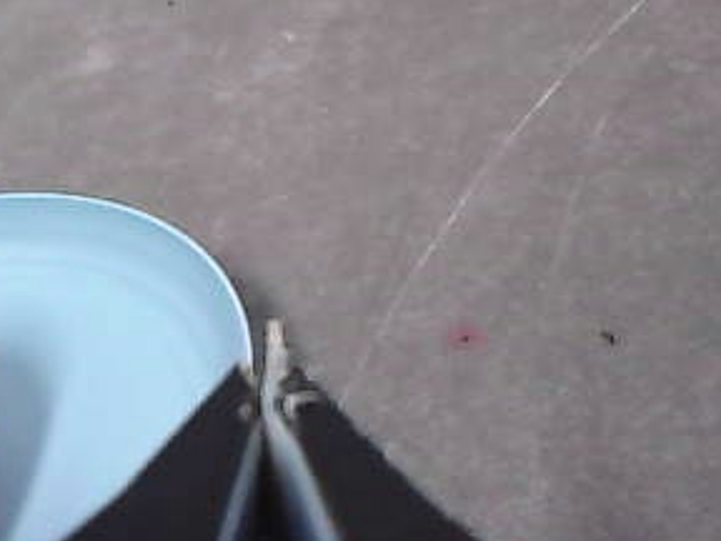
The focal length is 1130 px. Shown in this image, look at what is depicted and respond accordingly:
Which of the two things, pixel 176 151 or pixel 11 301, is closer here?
pixel 11 301

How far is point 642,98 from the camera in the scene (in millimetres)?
395

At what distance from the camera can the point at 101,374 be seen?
1.040 feet

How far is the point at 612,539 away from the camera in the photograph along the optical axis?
26.1 centimetres

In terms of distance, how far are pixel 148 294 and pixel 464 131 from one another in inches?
5.12

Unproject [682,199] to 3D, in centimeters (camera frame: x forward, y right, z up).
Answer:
(34.9, 9.6, 2.2)

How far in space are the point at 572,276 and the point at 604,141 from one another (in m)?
0.070

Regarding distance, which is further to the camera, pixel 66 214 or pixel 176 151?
pixel 176 151

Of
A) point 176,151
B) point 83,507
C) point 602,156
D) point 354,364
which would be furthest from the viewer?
point 176,151

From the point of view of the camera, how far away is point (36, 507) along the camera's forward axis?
284 millimetres

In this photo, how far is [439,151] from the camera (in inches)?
15.29

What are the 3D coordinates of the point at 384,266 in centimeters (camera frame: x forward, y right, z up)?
(34.6, 0.7, 0.1)

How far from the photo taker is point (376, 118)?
16.22 inches

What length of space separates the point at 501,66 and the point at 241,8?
0.447 ft

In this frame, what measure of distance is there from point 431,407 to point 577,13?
216 millimetres

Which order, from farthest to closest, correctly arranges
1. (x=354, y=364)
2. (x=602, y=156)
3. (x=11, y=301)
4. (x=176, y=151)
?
(x=176, y=151) → (x=602, y=156) → (x=11, y=301) → (x=354, y=364)

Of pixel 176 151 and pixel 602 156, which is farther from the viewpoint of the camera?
pixel 176 151

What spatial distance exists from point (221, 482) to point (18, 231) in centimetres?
27.7

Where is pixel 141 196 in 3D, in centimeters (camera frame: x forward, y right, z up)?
(39.5, -7.8, 2.6)

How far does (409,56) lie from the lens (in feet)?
1.456

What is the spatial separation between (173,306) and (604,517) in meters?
0.132

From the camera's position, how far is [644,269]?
0.328 meters

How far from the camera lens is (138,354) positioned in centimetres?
32.0
